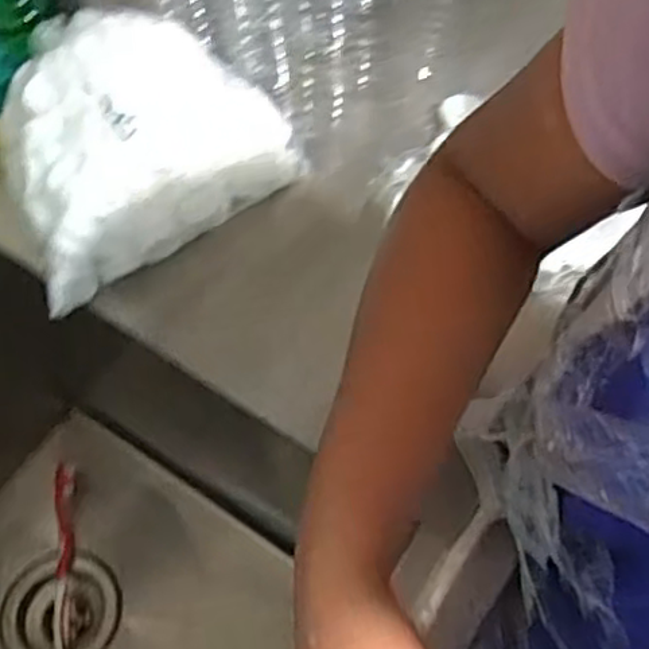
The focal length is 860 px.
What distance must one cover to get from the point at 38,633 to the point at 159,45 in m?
0.599

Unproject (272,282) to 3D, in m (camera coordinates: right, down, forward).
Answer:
(-0.038, -0.031, 0.627)

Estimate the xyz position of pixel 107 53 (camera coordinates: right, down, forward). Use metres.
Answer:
(-0.156, -0.195, 0.610)

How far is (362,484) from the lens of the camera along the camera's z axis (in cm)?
35.4

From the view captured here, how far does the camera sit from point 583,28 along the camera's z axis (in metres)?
0.329

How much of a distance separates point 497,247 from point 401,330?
0.066 metres

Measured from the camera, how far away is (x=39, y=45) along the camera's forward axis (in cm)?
62.9

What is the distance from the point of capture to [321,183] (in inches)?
25.88

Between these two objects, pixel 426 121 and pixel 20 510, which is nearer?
pixel 426 121

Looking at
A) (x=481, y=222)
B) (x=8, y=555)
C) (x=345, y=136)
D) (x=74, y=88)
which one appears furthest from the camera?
(x=8, y=555)

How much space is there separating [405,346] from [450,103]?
0.364 m

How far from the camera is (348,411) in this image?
37.4 cm

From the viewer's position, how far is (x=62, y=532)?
889 mm

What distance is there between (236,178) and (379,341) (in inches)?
10.24

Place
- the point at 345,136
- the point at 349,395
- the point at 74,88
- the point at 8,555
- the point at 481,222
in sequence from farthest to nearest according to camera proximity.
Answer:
the point at 8,555 → the point at 345,136 → the point at 74,88 → the point at 481,222 → the point at 349,395

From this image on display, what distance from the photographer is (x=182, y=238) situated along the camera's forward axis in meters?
0.613

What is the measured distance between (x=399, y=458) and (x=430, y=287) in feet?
0.289

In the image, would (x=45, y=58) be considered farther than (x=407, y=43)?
No

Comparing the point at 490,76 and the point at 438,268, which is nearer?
the point at 438,268

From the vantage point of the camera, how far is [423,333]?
39.9 centimetres

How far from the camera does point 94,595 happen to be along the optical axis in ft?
2.869

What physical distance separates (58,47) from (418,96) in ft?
0.936

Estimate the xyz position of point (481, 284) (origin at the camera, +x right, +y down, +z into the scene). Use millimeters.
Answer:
(75, -19, 413)
